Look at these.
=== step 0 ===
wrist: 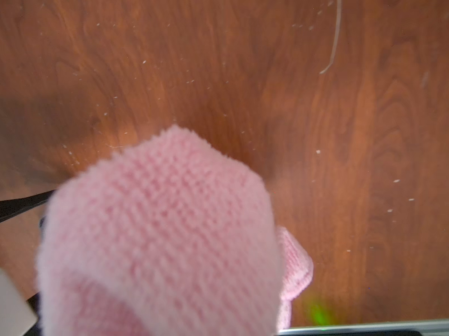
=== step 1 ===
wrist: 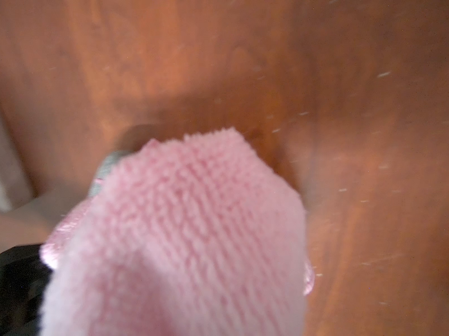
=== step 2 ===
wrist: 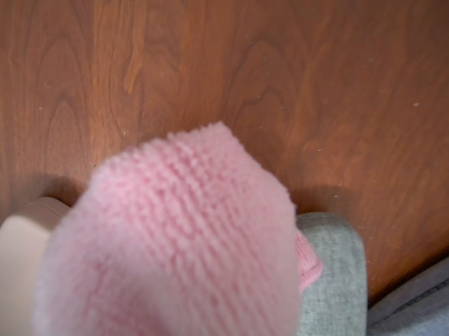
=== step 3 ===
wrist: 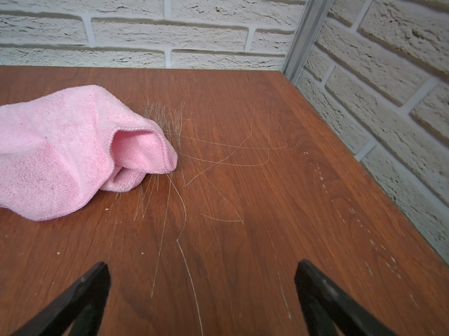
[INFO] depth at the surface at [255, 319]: 0.14 metres.
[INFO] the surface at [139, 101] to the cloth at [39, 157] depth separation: 0.12 metres.
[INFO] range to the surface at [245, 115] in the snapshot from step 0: 0.16 metres.
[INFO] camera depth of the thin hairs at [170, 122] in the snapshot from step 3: 0.26 metres.
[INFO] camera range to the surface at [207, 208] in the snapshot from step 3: 0.19 metres.
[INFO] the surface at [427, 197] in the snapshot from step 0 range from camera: 0.19 metres.
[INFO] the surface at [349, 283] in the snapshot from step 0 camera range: 0.23 metres.
